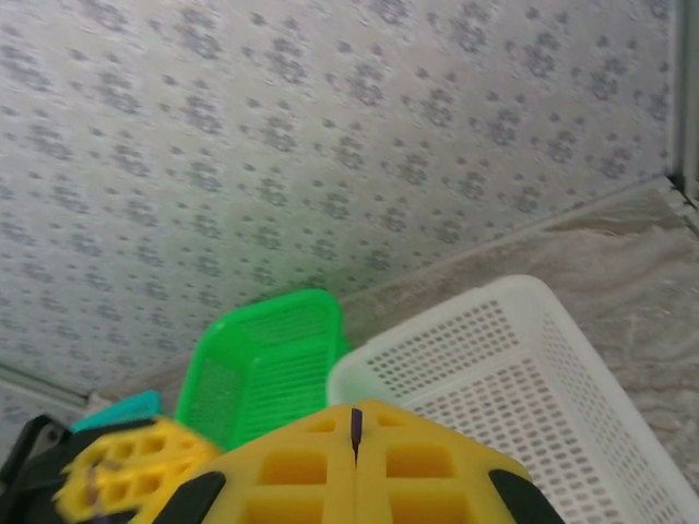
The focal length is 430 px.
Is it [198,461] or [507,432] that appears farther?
[507,432]

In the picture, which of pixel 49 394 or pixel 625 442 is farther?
pixel 49 394

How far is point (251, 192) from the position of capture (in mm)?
558

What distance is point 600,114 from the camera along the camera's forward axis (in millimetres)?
495

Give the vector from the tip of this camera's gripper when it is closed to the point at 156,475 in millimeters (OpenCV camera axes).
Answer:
(-84, 56, 88)

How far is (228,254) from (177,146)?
19.0cm

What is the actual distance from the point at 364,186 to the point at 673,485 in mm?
421

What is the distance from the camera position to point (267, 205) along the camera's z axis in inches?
22.70

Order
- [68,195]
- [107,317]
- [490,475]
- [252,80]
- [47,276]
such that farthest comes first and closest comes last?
[107,317] → [47,276] → [68,195] → [252,80] → [490,475]

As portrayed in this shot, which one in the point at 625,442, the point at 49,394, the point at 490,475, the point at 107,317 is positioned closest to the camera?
the point at 490,475

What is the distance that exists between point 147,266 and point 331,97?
0.396m

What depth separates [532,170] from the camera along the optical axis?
553mm

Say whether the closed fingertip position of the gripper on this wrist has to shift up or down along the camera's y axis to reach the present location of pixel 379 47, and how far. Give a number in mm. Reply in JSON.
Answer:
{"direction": "up", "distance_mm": 252}

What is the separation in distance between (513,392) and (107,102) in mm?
551

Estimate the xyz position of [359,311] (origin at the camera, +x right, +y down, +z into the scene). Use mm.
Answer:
(14, 78, 678)

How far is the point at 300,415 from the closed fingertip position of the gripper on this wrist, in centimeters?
55.3

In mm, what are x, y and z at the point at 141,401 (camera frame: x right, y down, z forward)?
(-321, 213, 649)

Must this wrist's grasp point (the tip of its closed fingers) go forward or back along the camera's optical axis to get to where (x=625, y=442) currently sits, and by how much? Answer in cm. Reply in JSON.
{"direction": "forward", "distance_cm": 25.0}

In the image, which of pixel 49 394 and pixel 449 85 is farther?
pixel 49 394

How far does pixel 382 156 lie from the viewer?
52.6 centimetres

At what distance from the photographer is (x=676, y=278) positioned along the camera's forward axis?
18.55 inches

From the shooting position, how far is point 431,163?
536 millimetres

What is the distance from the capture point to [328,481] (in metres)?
0.062

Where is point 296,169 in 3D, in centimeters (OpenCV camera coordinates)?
(-6.8, -11.6, 53.4)

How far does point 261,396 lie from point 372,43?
52.0cm

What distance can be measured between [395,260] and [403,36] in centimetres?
33.4

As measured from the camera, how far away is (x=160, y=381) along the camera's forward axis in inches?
33.35
